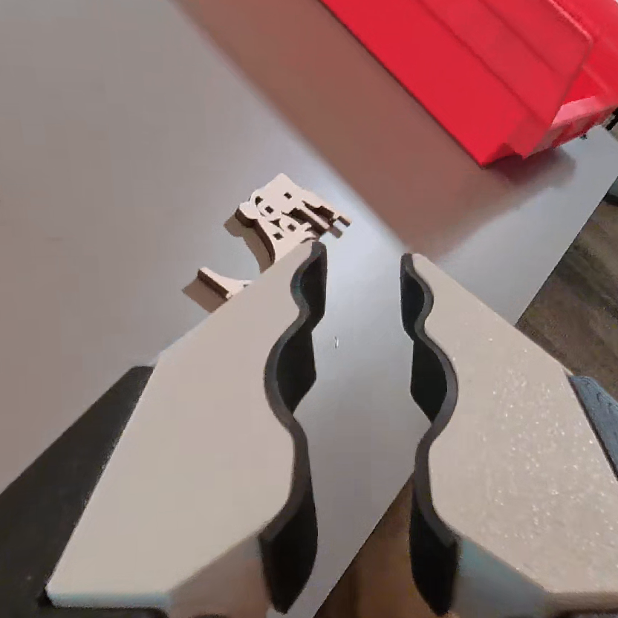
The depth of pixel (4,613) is 6.5 centimeters.
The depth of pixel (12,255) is 19.5 centimeters.
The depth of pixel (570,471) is 7.4 centimeters.
